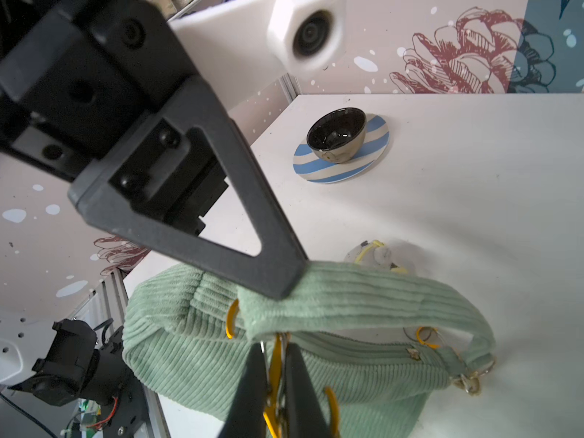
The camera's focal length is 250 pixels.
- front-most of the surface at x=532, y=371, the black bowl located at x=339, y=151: the surface at x=532, y=371
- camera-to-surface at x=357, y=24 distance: 22 inches
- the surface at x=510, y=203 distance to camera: 13 inches
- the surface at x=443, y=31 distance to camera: 18 inches
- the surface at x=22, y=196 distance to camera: 18 inches
